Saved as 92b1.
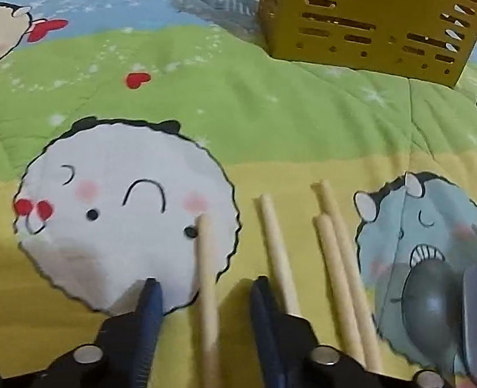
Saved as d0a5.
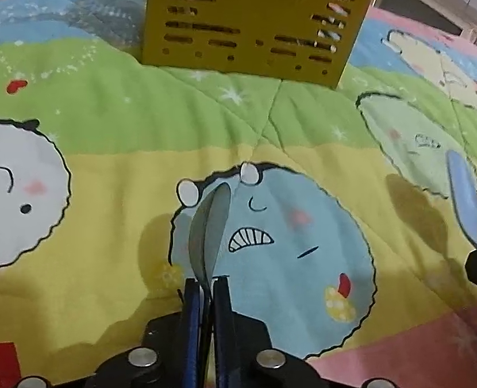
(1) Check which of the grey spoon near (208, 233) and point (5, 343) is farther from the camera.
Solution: The grey spoon near (208, 233)
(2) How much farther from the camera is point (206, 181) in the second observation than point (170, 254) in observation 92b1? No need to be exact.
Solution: 43 millimetres
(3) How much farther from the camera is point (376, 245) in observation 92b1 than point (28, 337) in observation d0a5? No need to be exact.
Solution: 36 millimetres
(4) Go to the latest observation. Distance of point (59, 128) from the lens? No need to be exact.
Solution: ~170 millimetres
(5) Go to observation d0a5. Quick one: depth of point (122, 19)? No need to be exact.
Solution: ~256 millimetres
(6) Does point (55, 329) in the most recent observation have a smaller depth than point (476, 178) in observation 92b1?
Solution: Yes
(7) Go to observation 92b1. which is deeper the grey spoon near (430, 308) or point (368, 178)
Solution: Point (368, 178)
